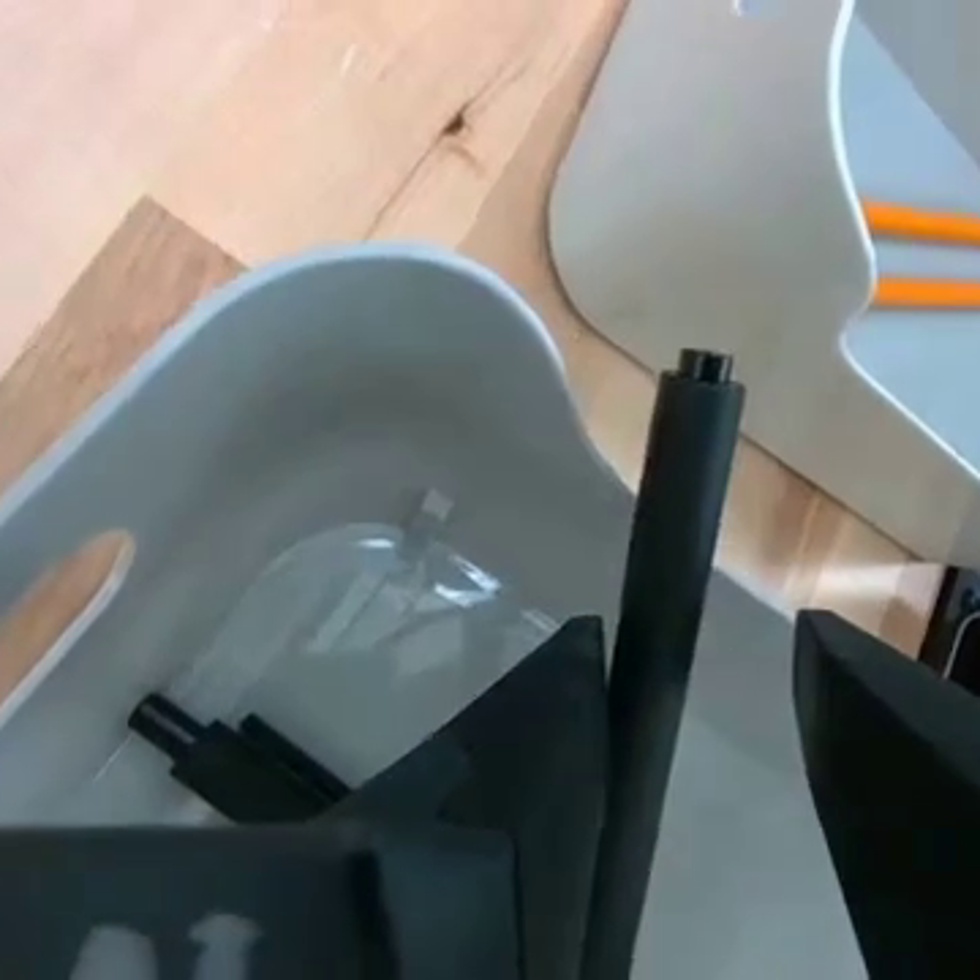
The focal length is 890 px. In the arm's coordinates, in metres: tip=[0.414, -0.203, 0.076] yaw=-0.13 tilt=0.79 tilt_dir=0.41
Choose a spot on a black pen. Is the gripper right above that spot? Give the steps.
Black pen: pixel (662, 613)
Where the gripper would land: (400, 609)
Gap right in the image: about -0.009 m (measured in the arm's xy plane; from this camera angle, the point appears right of the landing spot)
Gap up in the image: about 0.006 m
Image right, in the arm's axes = (cos(yaw), sin(yaw)) = (cos(-0.13), sin(-0.13)) = (0.992, -0.130)
Image up, in the arm's axes = (-sin(yaw), cos(yaw)) = (0.130, 0.992)
Move = gap right * image right + gap up * image up = -0.009 * (0.992, -0.130) + 0.006 * (0.130, 0.992) = (-0.008, 0.007) m
New position = tip + move = (0.414, -0.203) + (-0.008, 0.007) = (0.406, -0.196) m
Distance to move = sqrt((-0.008)^2 + 0.007^2) = 0.011 m
Lined up (within 0.02 m)? 0.011 < 0.02, so yes
